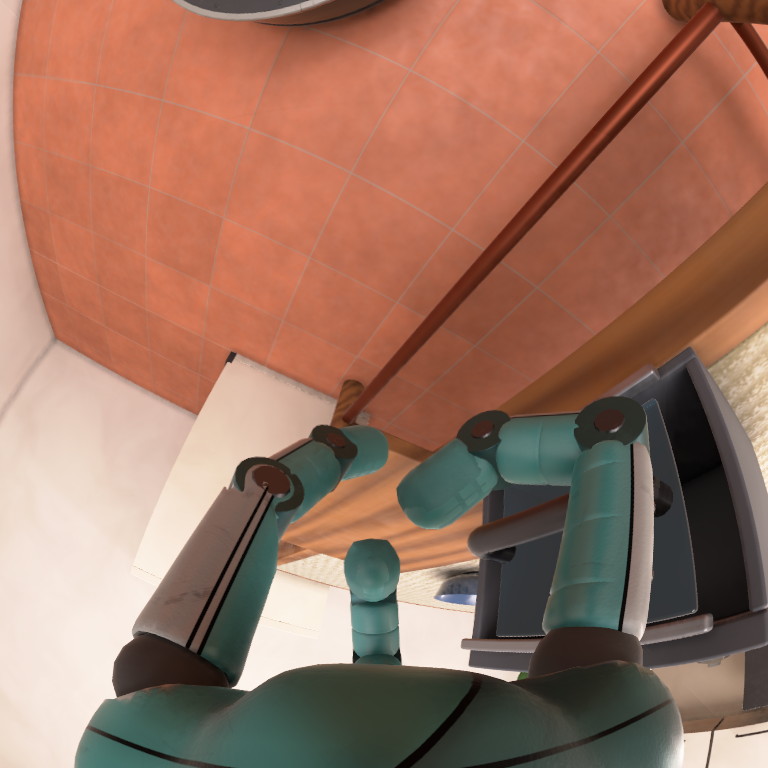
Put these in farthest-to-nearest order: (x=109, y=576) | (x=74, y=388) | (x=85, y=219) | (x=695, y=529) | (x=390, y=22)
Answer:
(x=74, y=388) → (x=109, y=576) → (x=85, y=219) → (x=390, y=22) → (x=695, y=529)

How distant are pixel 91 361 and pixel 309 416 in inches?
60.78

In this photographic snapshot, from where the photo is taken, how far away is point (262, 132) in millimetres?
719

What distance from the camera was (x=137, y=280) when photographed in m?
1.167

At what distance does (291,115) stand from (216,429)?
1.045m

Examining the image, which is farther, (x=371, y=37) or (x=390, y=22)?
(x=371, y=37)

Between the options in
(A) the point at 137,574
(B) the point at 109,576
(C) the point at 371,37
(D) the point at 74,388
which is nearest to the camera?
(C) the point at 371,37

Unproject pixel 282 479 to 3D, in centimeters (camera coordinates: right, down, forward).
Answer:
(-2.5, 2.3, 8.4)

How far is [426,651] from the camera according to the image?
1770mm

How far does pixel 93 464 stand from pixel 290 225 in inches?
64.95

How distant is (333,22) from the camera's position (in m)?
0.490

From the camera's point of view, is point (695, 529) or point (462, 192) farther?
point (462, 192)

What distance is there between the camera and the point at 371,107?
2.135 feet

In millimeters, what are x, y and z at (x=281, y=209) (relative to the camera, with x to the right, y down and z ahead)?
(-285, -486, 893)

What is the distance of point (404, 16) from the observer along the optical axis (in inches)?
18.42

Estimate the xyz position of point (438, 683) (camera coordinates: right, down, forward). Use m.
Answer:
(0.005, 0.026, 0.023)

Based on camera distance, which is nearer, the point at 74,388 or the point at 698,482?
the point at 698,482

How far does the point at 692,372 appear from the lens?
135mm

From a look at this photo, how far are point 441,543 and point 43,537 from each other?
2.014 m

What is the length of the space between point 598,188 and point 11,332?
100.68 inches

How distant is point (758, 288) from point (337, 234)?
0.962 m

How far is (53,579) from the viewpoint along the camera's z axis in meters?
1.042

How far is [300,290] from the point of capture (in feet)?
3.644
